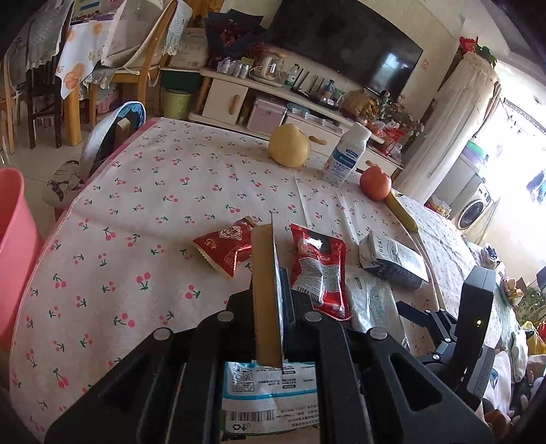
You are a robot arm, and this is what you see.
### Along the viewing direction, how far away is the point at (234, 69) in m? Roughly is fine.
1.04

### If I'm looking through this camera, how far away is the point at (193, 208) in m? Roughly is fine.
0.23

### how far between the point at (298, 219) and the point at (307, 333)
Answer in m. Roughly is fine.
0.23

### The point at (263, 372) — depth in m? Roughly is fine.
0.12

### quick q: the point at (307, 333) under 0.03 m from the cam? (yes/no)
no

